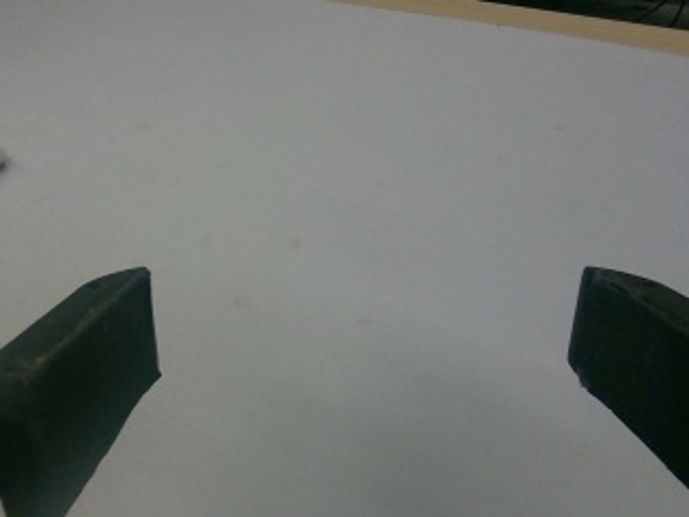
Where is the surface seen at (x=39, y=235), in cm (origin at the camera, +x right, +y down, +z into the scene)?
(-17.1, -1.3, 25.2)

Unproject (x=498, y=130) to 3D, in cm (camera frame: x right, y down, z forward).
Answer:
(9.8, -8.2, 30.4)

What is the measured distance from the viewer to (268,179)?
0.278m

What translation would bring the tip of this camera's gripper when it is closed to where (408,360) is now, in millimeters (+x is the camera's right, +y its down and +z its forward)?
(24, 37, 88)

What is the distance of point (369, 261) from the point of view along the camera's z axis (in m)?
0.235

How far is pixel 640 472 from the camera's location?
172 mm

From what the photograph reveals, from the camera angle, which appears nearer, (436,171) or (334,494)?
(334,494)

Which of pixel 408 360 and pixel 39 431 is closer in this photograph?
pixel 39 431

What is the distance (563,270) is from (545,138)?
0.106m

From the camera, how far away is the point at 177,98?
0.343 m

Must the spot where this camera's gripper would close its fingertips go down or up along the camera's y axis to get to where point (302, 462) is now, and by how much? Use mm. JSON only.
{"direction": "down", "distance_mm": 70}

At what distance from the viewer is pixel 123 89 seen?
357mm

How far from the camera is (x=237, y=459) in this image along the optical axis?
0.571 ft

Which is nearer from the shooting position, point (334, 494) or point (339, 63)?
point (334, 494)

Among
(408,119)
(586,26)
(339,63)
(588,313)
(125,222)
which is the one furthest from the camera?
(586,26)

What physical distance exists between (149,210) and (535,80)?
0.279 meters

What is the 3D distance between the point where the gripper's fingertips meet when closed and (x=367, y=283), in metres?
0.115

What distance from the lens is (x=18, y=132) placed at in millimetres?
322

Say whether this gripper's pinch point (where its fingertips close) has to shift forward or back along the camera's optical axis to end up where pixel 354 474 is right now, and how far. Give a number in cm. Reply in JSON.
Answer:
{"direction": "forward", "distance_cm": 5.8}

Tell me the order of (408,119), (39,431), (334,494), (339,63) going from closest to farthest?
(39,431) < (334,494) < (408,119) < (339,63)

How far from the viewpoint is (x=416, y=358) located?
201 mm

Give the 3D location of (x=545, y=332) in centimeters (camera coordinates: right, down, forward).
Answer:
(8.7, 3.2, 20.9)

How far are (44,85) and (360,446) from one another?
1.241ft

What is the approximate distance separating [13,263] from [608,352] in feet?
0.890

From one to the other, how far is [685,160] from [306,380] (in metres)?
0.255

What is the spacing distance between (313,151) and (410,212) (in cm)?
7.9

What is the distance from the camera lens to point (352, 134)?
0.306m
